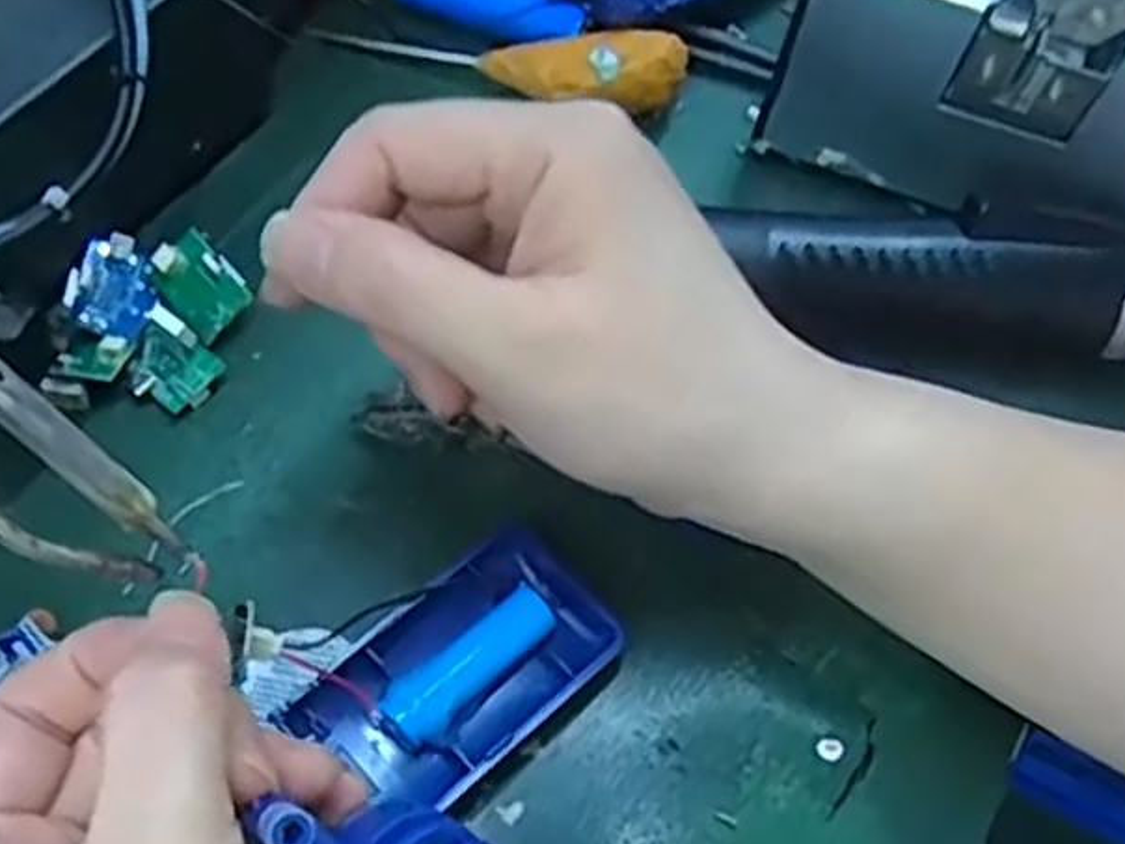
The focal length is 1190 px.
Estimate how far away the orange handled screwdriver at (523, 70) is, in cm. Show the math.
Edge pixels: (323, 41), (683, 41)
Real size across the line of sight ≈ 12.0 cm
Size in the image = 683 - 323 = 360 px
Depth = focal length × real size / size in the image = 1190 × 12.0 / 360 = 39.7 cm
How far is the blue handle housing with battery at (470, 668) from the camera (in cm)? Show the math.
Edge pixels: (352, 765), (573, 574)
Real size across the line of sight ≈ 7.4 cm
Size in the image = √((573 - 352)² + (765 - 574)²) = 292 px
Depth = focal length × real size / size in the image = 1190 × 7.4 / 292 = 30.2 cm
